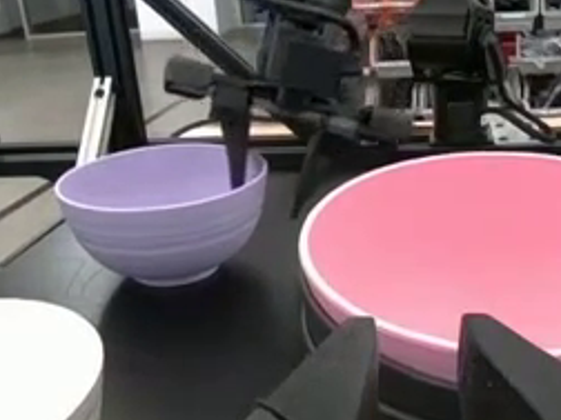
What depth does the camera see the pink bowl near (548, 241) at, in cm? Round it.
31 cm
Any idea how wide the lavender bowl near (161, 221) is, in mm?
127 mm
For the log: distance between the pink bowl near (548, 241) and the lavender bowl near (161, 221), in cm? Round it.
24 cm
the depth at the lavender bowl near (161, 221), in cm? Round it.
45 cm
